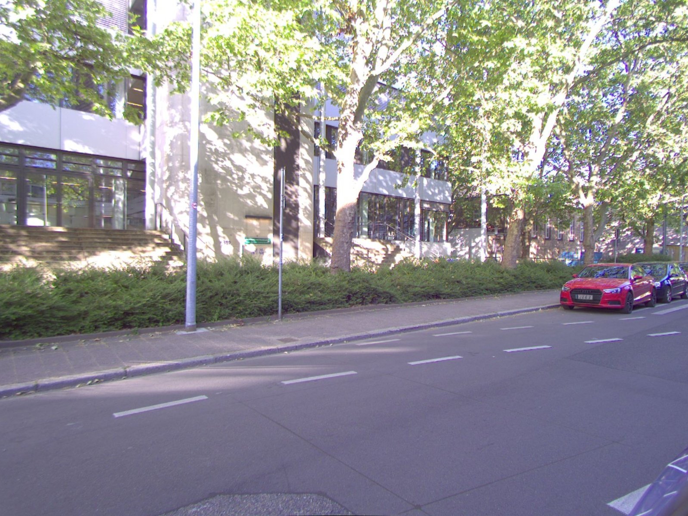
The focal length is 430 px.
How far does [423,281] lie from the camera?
12991 millimetres

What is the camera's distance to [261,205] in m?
18.1

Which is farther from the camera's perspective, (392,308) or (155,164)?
(155,164)

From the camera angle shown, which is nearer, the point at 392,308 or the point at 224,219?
the point at 392,308

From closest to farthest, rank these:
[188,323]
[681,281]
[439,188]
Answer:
1. [188,323]
2. [681,281]
3. [439,188]

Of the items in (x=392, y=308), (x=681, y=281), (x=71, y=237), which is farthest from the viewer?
(x=681, y=281)

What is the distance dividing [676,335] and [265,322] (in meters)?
8.07

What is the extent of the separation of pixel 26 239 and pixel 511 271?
1647cm

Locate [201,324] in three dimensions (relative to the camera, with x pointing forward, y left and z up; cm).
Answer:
(826, 278, -124)

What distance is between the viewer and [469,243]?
144 feet

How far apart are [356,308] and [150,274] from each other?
16.0ft

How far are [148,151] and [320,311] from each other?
1042 centimetres

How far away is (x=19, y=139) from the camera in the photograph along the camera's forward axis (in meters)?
16.6

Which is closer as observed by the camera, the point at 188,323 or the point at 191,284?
the point at 188,323

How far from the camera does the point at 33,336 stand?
21.6 ft

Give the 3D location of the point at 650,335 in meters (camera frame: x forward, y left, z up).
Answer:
(8.40, -5.97, -1.44)

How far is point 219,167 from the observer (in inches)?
664

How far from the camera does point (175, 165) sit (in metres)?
16.4

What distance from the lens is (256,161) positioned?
58.9 ft

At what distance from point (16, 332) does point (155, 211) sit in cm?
1111

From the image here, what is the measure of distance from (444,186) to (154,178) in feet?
77.8

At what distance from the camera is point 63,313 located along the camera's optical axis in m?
6.94

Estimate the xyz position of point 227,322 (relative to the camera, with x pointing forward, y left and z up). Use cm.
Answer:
(864, 236, -125)
